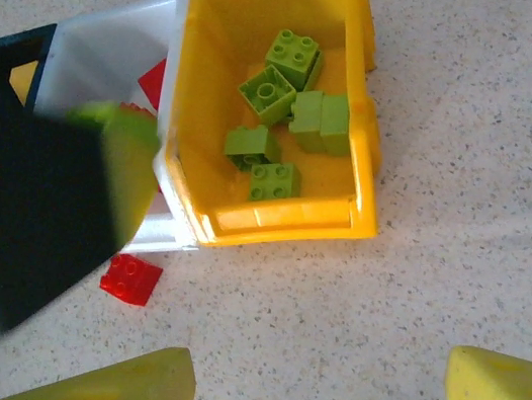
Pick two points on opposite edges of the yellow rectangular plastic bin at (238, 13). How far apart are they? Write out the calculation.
Real size: about 12.5 cm
Opposite edges: (170, 112), (374, 102)
Size in the image = sqrt((374 - 170)^2 + (112 - 102)^2) = 204 px
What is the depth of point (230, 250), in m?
0.294
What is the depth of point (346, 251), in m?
0.269
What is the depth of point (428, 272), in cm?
25.0
